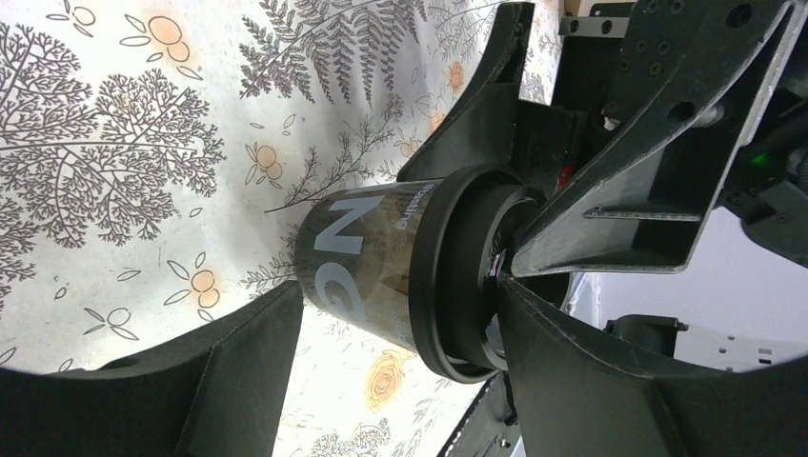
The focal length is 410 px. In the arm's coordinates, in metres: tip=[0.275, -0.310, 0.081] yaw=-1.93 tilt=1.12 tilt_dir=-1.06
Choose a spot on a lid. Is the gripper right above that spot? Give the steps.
Lid: pixel (447, 276)
Spot straight below the gripper: (399, 284)
Gap right in the picture ≈ 0.000 m
Gap up in the picture ≈ 0.005 m
Picture right, in the arm's axes = (cos(yaw), sin(yaw)) = (cos(-1.93), sin(-1.93)) = (-0.352, -0.936)
Picture up, in the arm's axes = (-sin(yaw), cos(yaw)) = (0.936, -0.352)
Move = gap right × picture right + gap up × picture up = 0.000 × (-0.352, -0.936) + 0.005 × (0.936, -0.352) = (0.005, -0.002) m
New position = tip + move = (0.275, -0.310) + (0.005, -0.002) = (0.280, -0.312) m
Distance to move = √(0.005² + (-0.002)²) = 0.005 m
Lined up (within 0.02 m)? 0.005 < 0.02, so yes
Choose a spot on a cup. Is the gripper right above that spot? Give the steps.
Cup: pixel (372, 267)
Spot straight below the gripper: (399, 284)
Gap right in the picture ≈ -0.001 m
Gap up in the picture ≈ 0.005 m
Picture right, in the arm's axes = (cos(yaw), sin(yaw)) = (cos(-1.93), sin(-1.93)) = (-0.352, -0.936)
Picture up, in the arm's axes = (-sin(yaw), cos(yaw)) = (0.936, -0.352)
Move = gap right × picture right + gap up × picture up = -0.001 × (-0.352, -0.936) + 0.005 × (0.936, -0.352) = (0.005, -0.001) m
New position = tip + move = (0.275, -0.310) + (0.005, -0.001) = (0.280, -0.311) m
Distance to move = √(0.005² + (-0.001)²) = 0.005 m
Lined up (within 0.02 m)? 0.005 < 0.02, so yes
